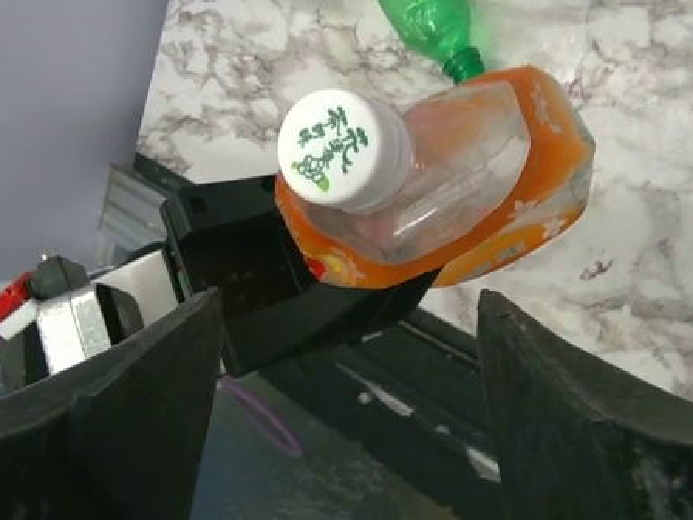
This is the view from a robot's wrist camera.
The real-world distance between the slim green bottle @ (426, 6) and the white cap @ (344, 141) is approximately 0.355 m.
For the white cap @ (344, 141), the width is 0.034 m.
The white cap @ (344, 141) appears at a camera distance of 0.146 m.
